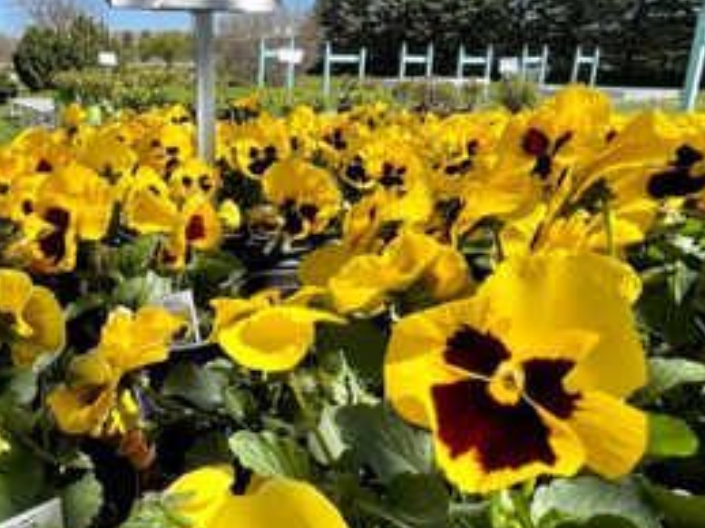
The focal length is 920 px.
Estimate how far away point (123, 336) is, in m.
0.383
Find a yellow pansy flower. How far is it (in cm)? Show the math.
Position in the image: (526, 374)
Endpoints: (401, 415), (638, 336)
Size in the image = √((638 − 401)² + (415 − 336)²) = 250 px
Real size ≈ 7.4 cm
Distance = focal length × real size / size in the image = 920 × 7.4 / 250 = 27.2 cm
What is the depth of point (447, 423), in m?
0.267
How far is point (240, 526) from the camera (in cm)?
18.9
